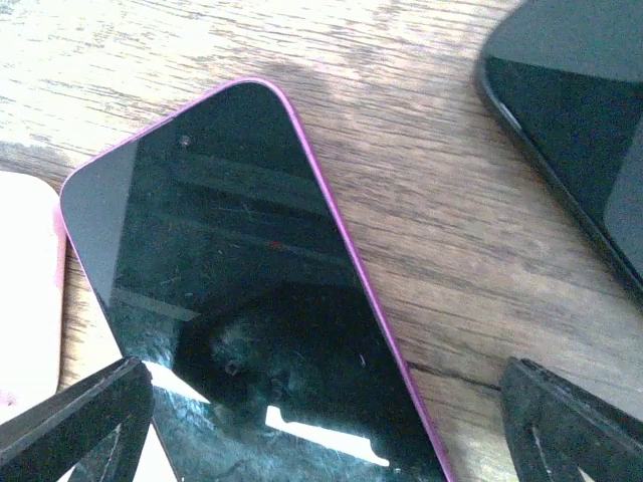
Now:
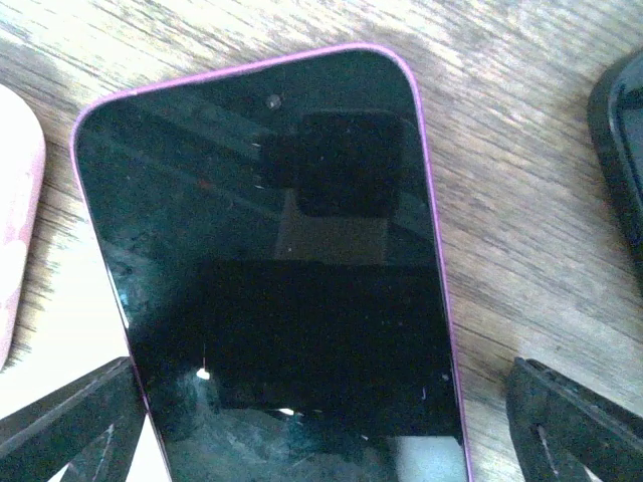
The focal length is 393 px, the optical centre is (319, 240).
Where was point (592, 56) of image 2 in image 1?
[473, 41]
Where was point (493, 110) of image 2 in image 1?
[396, 107]
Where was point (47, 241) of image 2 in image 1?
[77, 286]
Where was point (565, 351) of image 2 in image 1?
[527, 315]
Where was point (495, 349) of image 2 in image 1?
[456, 323]
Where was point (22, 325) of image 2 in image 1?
[66, 356]
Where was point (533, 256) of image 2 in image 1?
[469, 227]
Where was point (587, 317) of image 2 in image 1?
[539, 276]
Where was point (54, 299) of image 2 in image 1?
[88, 332]
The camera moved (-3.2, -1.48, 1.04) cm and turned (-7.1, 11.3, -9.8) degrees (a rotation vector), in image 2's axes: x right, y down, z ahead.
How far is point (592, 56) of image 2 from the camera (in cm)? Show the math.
Same point in image 1: (473, 41)
Lens distortion: small
With the camera's turn undone = (473, 41) rotated by (7.1, -11.3, 9.8) degrees = (431, 15)
Shift in x = 431 - 592 = -161 px
Pixels from centre = 431 - 319 = 112 px
Depth = (focal length · move right - pixels from centre · move ahead) / shift = (393 · (-3.2) - 112 · 1.04) / (-161) = (-1257.6 - 116.48) / (-161) = -1374.08 / (-161) = 8.5 cm
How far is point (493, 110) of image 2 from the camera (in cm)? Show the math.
Same point in image 1: (396, 107)
Lens distortion: small
With the camera's turn undone = (396, 107) rotated by (7.1, -11.3, 9.8) degrees = (346, 63)
Shift in x = 346 - 493 = -147 px
Pixels from centre = 346 - 319 = 27 px
Depth = (focal length · move right - pixels from centre · move ahead) / shift = (393 · (-3.2) - 27 · 1.04) / (-147) = (-1257.6 - 28.08) / (-147) = -1285.68 / (-147) = 8.7 cm
